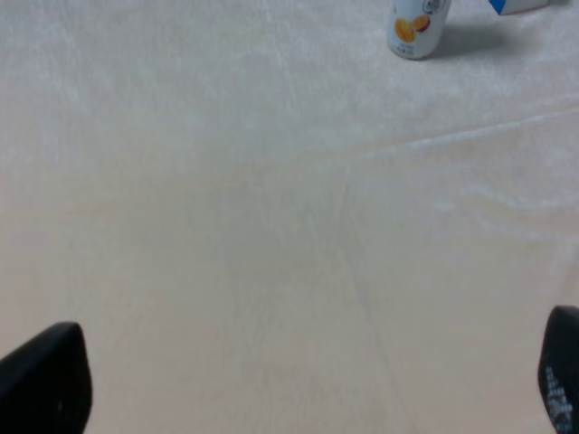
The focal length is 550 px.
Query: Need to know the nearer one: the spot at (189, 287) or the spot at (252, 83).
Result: Looking at the spot at (189, 287) and the spot at (252, 83), what sits nearer the lens is the spot at (189, 287).
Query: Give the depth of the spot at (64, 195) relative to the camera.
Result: In this image, the depth of the spot at (64, 195) is roughly 0.415 metres.
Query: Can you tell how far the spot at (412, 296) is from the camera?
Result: The camera's distance to the spot at (412, 296) comes out to 0.391 metres.
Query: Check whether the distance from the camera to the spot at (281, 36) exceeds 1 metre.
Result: no
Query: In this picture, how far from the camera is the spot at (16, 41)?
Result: The camera's distance to the spot at (16, 41) comes out to 0.497 metres.
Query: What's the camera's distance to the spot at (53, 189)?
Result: The spot at (53, 189) sits 0.417 metres from the camera.
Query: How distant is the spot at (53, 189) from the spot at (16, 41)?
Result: distance from the spot at (16, 41) to the spot at (53, 189) is roughly 0.173 metres
